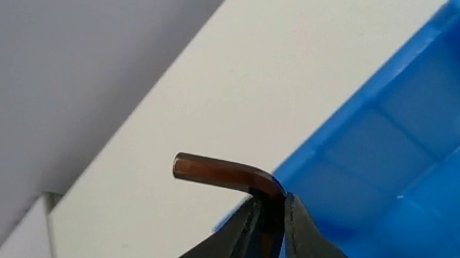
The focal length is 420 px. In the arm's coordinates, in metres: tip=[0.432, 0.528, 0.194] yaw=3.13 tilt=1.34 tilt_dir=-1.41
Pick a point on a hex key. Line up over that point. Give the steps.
Hex key: at (211, 168)
Where the gripper would land: (273, 206)
Error right in the image: about 0.000 m
Error up in the image: about 0.004 m
Image right, in the arm's axes = (cos(yaw), sin(yaw)) = (cos(3.13), sin(3.13)) = (-1.000, 0.012)
Image up, in the arm's axes = (-sin(yaw), cos(yaw)) = (-0.012, -1.000)
Move = error right * image right + error up * image up = 0.000 * (-1.000, 0.012) + 0.004 * (-0.012, -1.000) = (0.000, -0.004) m
Goal = tip + move = (0.432, 0.528) + (0.000, -0.004) = (0.432, 0.524) m
Length of the move = sqrt(0.000^2 + (-0.004)^2) = 0.004 m
Lined up before moving (within 0.02 m)? 0.004 < 0.02, so yes
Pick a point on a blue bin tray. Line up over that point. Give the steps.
Blue bin tray: at (400, 126)
Where the gripper would land: (273, 206)
Error right in the image: about 0.017 m
Error up in the image: about 0.061 m
Image right, in the arm's axes = (cos(yaw), sin(yaw)) = (cos(3.13), sin(3.13)) = (-1.000, 0.012)
Image up, in the arm's axes = (-sin(yaw), cos(yaw)) = (-0.012, -1.000)
Move = error right * image right + error up * image up = 0.017 * (-1.000, 0.012) + 0.061 * (-0.012, -1.000) = (-0.018, -0.061) m
Goal = tip + move = (0.432, 0.528) + (-0.018, -0.061) = (0.414, 0.467) m
Length of the move = sqrt((-0.018)^2 + (-0.061)^2) = 0.064 m
Lined up before moving (within 0.02 m)? 0.064 >= 0.02, so no
